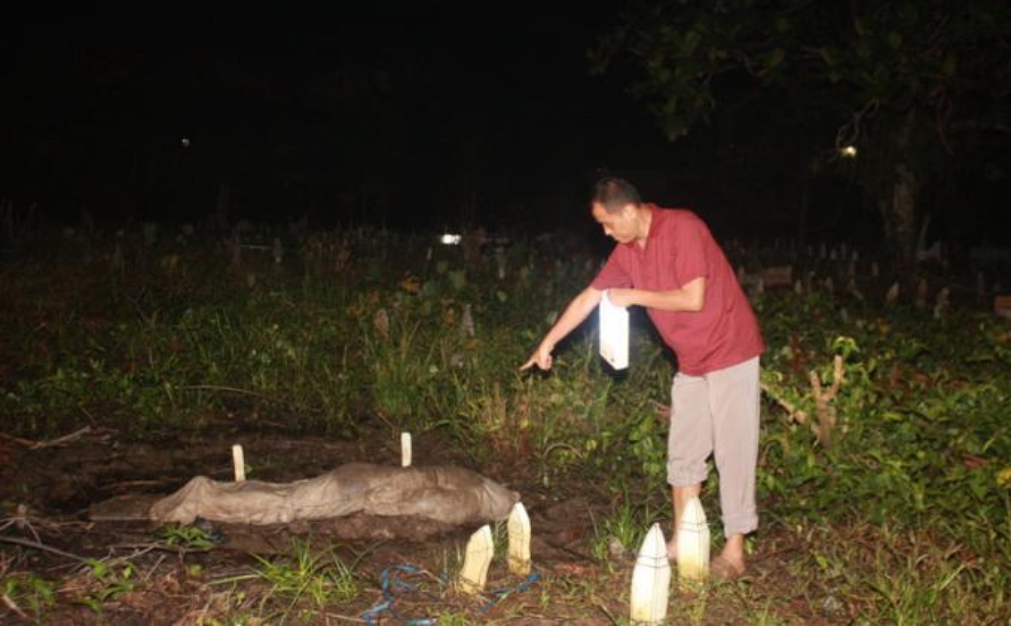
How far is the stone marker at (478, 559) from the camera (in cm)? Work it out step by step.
Opposite edges: (486, 524), (470, 594)
Physical size parallel to the image plane ≈ 25.6 cm
Apparent size = √((486 − 470)² + (594 − 524)²) = 72 px
Focal length ≈ 850 px
Distance = focal length × physical size / apparent size = 850 × 25.6 / 72 = 302.2 cm
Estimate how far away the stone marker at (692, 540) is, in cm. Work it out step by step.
Opposite edges: (696, 496), (694, 583)
Physical size parallel to the image plane ≈ 32.1 cm
Apparent size = √((696 − 694)² + (583 − 496)²) = 87 px
Distance = focal length × physical size / apparent size = 850 × 32.1 / 87 = 313.6 cm
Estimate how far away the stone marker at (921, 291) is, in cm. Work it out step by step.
Opposite edges: (923, 278), (920, 308)
Physical size parallel to the image plane ≈ 31.0 cm
Apparent size = √((923 − 920)² + (308 − 278)²) = 30 px
Distance = focal length × physical size / apparent size = 850 × 31.0 / 30 = 878.3 cm
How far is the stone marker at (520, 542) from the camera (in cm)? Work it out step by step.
Opposite edges: (519, 501), (519, 574)
Physical size parallel to the image plane ≈ 28.0 cm
Apparent size = 574 − 501 = 73 px
Distance = focal length × physical size / apparent size = 850 × 28.0 / 73 = 326.0 cm
